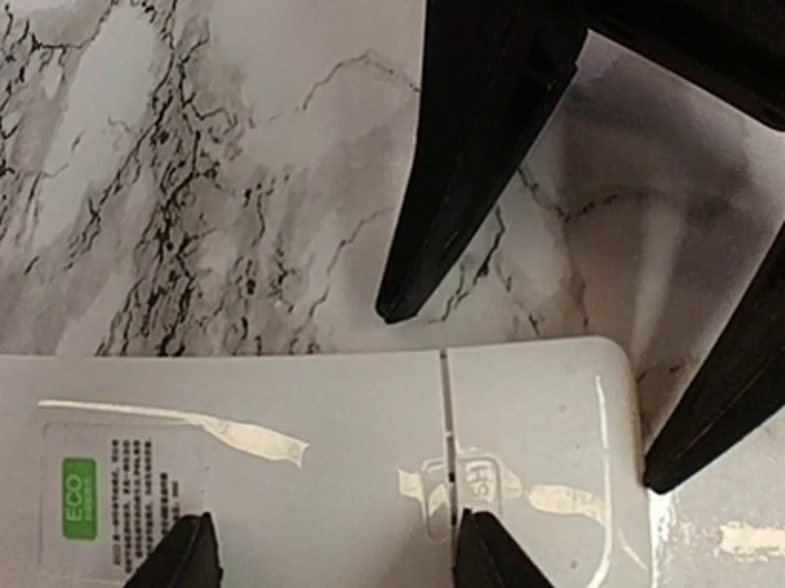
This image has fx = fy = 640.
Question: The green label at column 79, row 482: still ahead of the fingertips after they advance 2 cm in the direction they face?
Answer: No

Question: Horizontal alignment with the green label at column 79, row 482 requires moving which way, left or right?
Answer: left

